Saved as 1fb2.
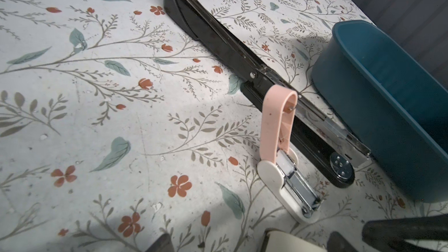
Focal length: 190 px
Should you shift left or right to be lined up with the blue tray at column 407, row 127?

Right.

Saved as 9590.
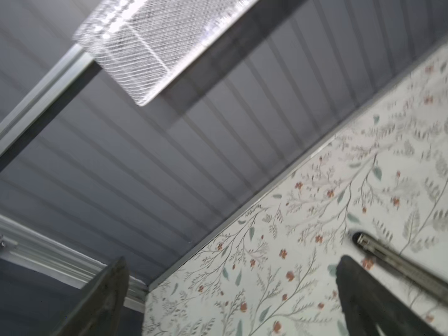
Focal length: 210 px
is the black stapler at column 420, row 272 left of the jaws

No.

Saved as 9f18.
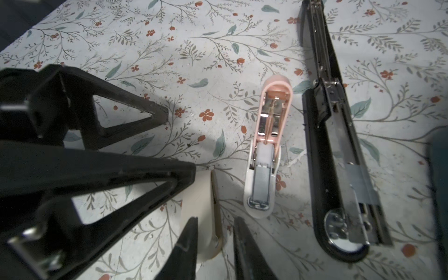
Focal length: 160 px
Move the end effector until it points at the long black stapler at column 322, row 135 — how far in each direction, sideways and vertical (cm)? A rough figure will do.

Right by 10 centimetres, up by 2 centimetres.

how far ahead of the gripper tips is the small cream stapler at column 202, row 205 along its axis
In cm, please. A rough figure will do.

~2 centimetres.

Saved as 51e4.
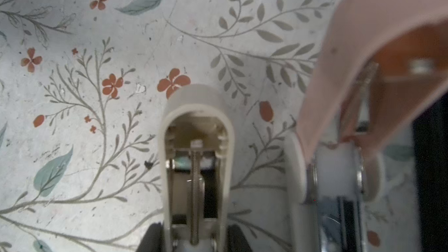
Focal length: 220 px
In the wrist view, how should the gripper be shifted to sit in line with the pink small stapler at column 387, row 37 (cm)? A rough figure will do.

Right by 3 centimetres, up by 8 centimetres.

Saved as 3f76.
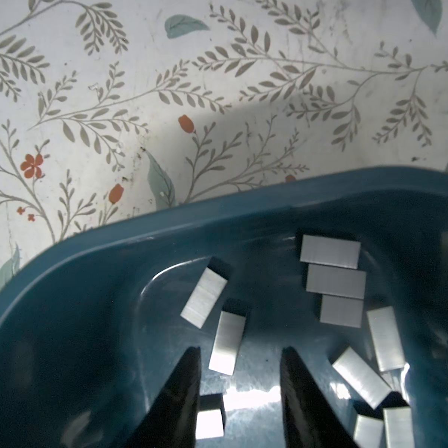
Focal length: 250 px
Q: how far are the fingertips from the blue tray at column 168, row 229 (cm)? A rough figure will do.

~6 centimetres.

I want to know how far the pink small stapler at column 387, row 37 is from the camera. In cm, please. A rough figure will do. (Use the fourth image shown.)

~4 centimetres.

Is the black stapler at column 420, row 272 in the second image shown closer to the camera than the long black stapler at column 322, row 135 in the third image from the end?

No.

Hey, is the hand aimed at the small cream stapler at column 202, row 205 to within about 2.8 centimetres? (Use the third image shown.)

Yes.

